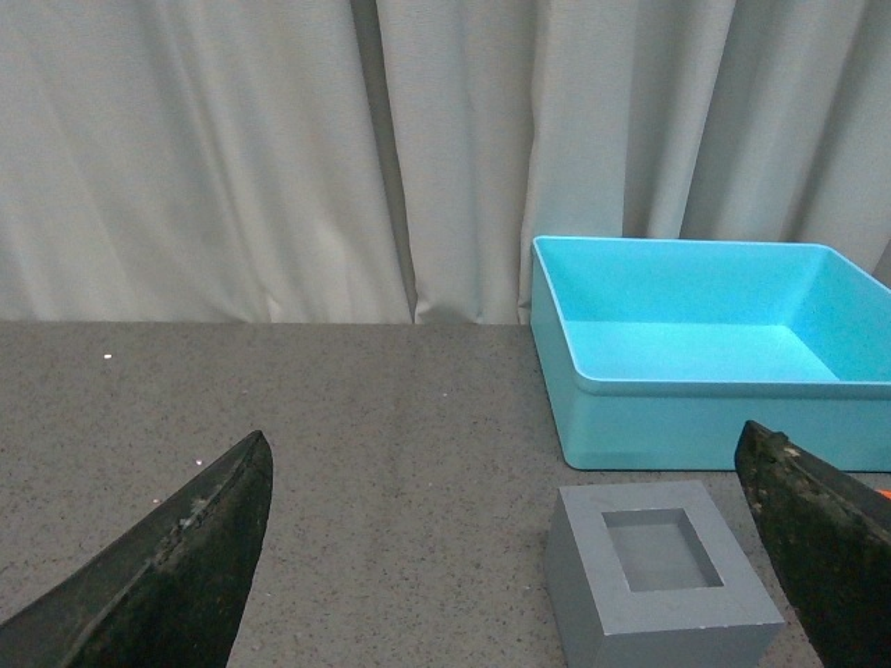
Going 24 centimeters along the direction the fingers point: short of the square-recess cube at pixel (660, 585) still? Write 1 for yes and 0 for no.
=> 0
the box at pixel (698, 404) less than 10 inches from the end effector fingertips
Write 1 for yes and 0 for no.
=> 0
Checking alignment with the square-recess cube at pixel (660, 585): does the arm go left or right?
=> My answer: right.
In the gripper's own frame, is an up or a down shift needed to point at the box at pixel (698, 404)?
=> To aim directly at the box at pixel (698, 404), the end effector must shift, in its own frame, down.
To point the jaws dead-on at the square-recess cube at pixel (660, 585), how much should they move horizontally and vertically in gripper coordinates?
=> Go 10.6 centimeters to the right and 19.5 centimeters down.
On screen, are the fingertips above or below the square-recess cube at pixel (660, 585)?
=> The fingertips appear above the square-recess cube at pixel (660, 585) in the photo.
